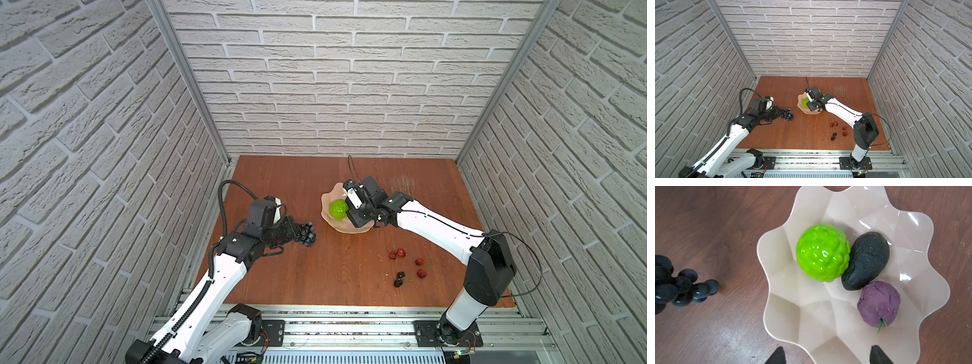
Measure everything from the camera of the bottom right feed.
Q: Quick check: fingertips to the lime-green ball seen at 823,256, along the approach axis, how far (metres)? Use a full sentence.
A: For the fingertips to be even with the lime-green ball seen at 823,256, the arm must advance 0.102 metres.
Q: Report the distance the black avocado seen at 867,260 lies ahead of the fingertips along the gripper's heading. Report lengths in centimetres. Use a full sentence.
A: In the pointing direction, the distance still to close between the jaws and the black avocado seen at 867,260 is 12.1 centimetres.
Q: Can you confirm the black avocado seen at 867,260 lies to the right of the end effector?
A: Yes.
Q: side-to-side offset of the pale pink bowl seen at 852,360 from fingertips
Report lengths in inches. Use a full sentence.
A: Centering the tool tip on the pale pink bowl seen at 852,360 calls for a sideways translation of 1.3 inches to the right.
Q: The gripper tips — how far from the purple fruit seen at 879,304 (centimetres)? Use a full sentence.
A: The Euclidean distance from the gripper fingertips to the purple fruit seen at 879,304 is 10.7 centimetres.
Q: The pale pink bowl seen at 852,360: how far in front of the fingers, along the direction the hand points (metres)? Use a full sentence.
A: Along the tool axis, the pale pink bowl seen at 852,360 sits beyond the tool tip by 0.055 metres.
